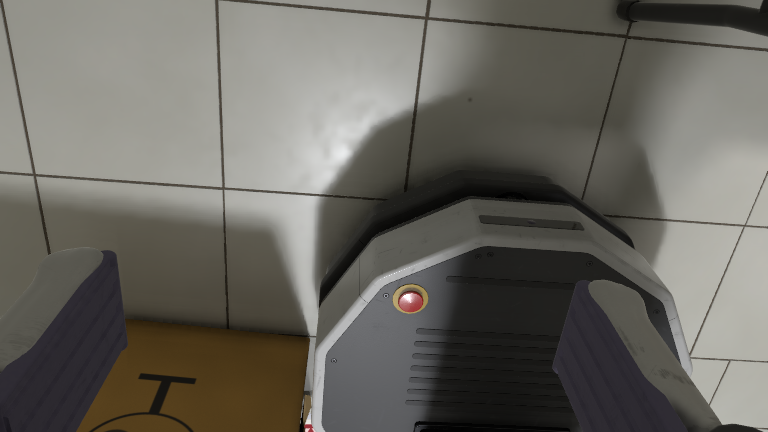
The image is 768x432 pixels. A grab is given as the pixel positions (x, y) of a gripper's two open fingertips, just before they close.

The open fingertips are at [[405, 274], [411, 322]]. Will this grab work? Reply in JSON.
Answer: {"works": true}

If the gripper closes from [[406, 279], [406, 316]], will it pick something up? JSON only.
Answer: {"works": true}

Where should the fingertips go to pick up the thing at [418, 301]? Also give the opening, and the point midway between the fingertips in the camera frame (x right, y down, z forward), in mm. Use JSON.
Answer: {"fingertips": [[389, 300], [431, 296]], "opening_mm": 56, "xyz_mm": [35, 109, 806]}

